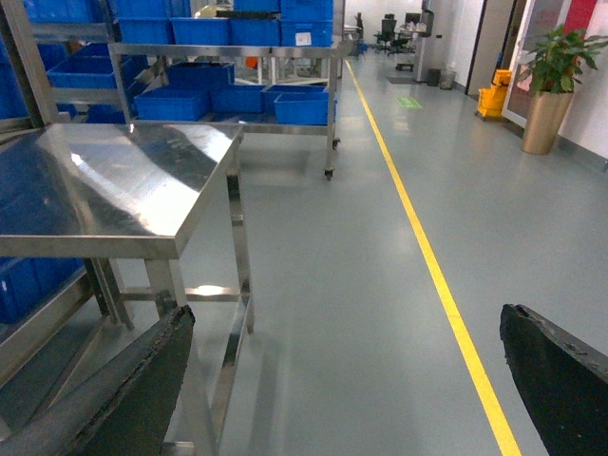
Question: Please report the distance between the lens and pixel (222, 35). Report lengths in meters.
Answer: It's about 2.477 m away.

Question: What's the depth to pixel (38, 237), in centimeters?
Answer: That's 54.6 cm.

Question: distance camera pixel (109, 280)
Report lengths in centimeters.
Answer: 132.5 cm.

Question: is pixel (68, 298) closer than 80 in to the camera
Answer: Yes

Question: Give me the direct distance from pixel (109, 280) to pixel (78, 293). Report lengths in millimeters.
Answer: I'd say 109 mm.

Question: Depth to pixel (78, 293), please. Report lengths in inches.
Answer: I'd say 51.5 in.

